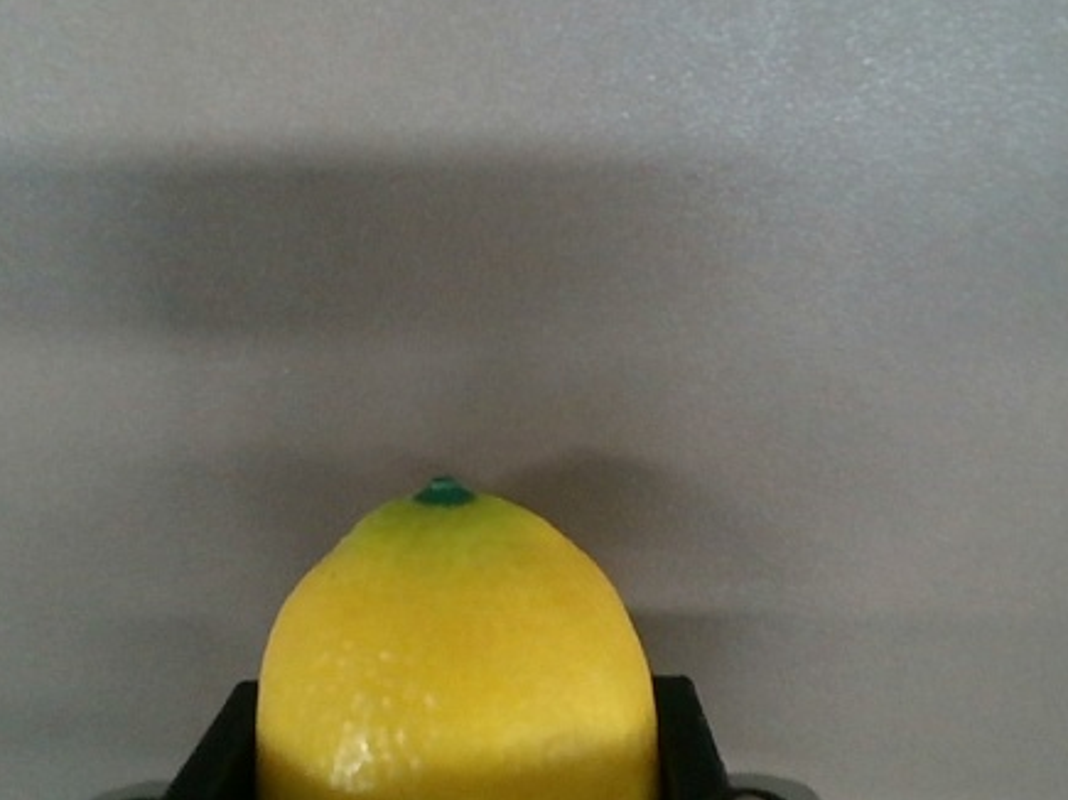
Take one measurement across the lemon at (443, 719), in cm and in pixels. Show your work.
Actual span ~ 5.3 cm
Endpoints: (259, 719), (654, 719)
Span in pixels = 654 - 259 = 395 px
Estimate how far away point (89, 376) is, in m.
0.167
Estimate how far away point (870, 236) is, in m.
0.153
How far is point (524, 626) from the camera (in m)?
0.123
